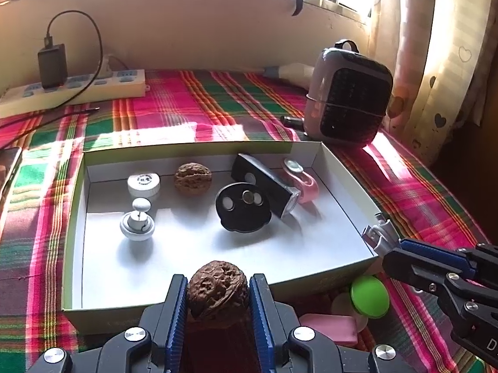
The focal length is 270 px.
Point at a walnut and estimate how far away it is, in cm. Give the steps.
Location: (192, 179)
Edge pixels: (174, 176), (211, 181)
Apparent size = sqrt((211 - 174)**2 + (181 - 176)**2) = 37 px
True size ~ 3.2 cm
Depth = focal length * true size / apparent size = 270 * 3.2 / 37 = 23.4 cm
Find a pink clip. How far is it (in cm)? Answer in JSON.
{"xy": [295, 173], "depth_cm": 25.1}
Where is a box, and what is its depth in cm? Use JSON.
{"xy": [314, 250], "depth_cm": 21.4}
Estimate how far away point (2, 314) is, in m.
0.14
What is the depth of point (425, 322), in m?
0.17
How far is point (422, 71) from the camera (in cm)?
37.4
